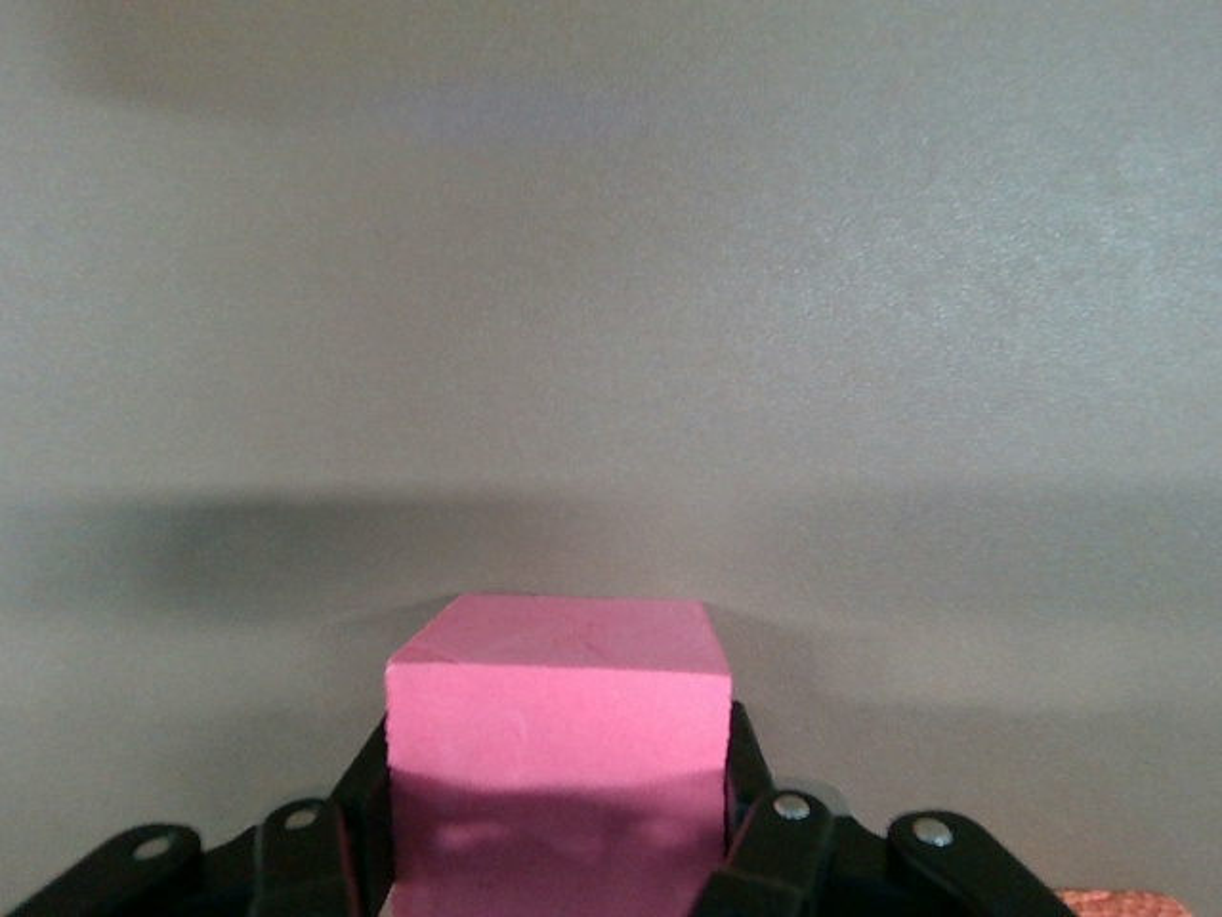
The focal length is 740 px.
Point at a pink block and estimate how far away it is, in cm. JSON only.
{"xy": [558, 726], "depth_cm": 12.5}
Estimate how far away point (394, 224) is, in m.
0.181
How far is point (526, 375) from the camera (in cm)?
18.2
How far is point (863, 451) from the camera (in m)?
0.178
